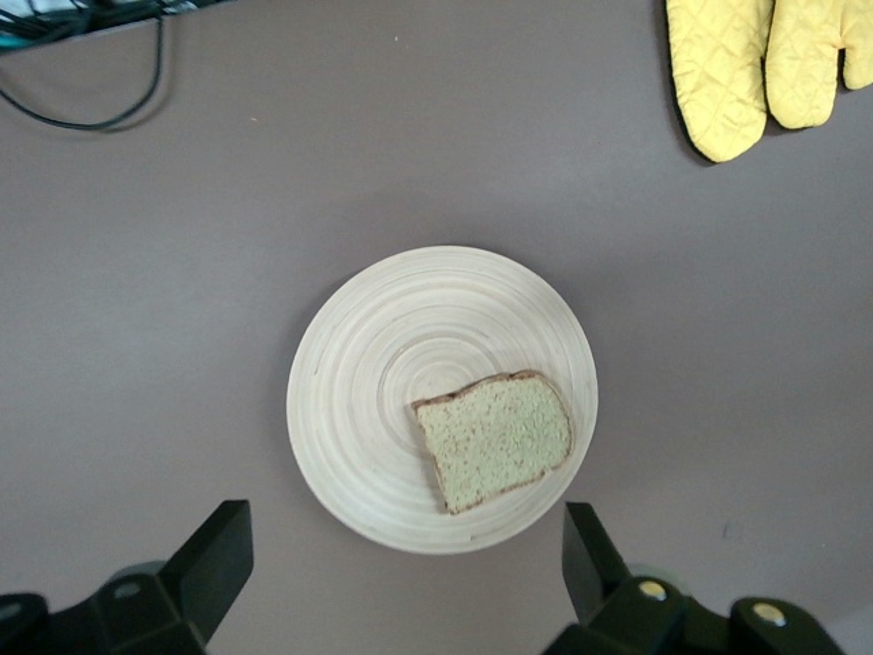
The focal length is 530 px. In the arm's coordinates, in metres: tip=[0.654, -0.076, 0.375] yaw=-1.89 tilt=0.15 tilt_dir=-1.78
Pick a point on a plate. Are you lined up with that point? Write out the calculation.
Plate: pixel (370, 355)
Where the gripper would land: (377, 370)
Offset right in the image ≈ -0.006 m
Offset up in the image ≈ 0.016 m
Image right, in the arm's axes = (cos(yaw), sin(yaw)) = (cos(-1.89), sin(-1.89)) = (-0.314, -0.949)
Image up, in the arm's axes = (-sin(yaw), cos(yaw)) = (0.949, -0.314)
Move = offset right · image right + offset up · image up = -0.006 · (-0.314, -0.949) + 0.016 · (0.949, -0.314) = (0.017, 0.001) m
Goal = tip + move = (0.654, -0.076) + (0.017, 0.001) = (0.671, -0.075) m
Distance to move = √(0.017² + 0.001²) = 0.017 m
Lined up (within 0.02 m)? 0.017 < 0.02, so yes
